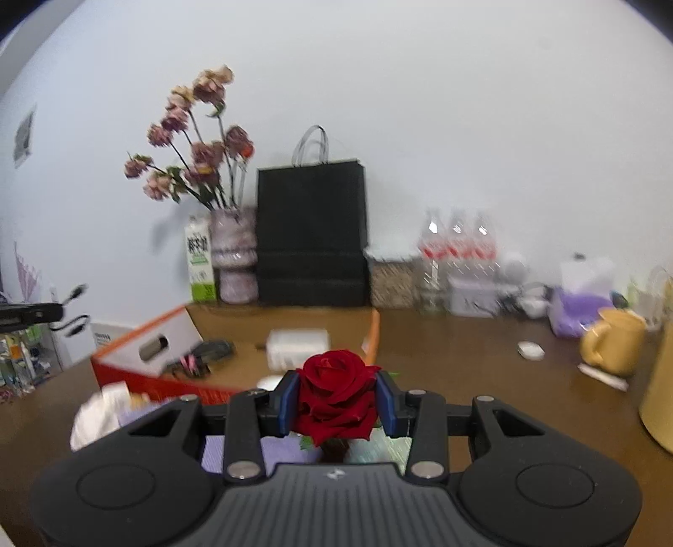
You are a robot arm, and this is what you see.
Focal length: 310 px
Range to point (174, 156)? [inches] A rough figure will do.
32 inches.
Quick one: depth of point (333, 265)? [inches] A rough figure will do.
27 inches.
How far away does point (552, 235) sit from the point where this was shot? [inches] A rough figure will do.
26 inches.
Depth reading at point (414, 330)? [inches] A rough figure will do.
22 inches.
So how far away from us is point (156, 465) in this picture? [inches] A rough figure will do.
2 inches.
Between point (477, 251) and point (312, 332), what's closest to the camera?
Point (312, 332).
